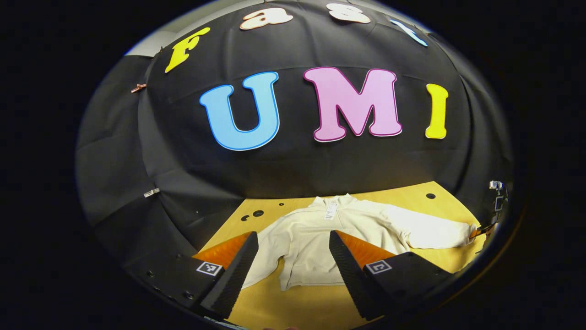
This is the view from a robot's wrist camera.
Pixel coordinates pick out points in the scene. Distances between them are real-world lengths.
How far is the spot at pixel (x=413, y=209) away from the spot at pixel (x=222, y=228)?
Approximately 83.7 cm.
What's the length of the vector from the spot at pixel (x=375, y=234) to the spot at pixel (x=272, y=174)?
I'd say 49.3 cm.
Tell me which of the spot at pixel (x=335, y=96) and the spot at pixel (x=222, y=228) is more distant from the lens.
The spot at pixel (x=222, y=228) is the farther one.
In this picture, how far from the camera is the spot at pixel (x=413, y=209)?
Maybe 44.4 cm.
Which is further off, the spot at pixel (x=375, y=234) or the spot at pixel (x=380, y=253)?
The spot at pixel (x=375, y=234) is further.
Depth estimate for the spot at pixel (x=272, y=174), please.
Looks like 63.8 cm.
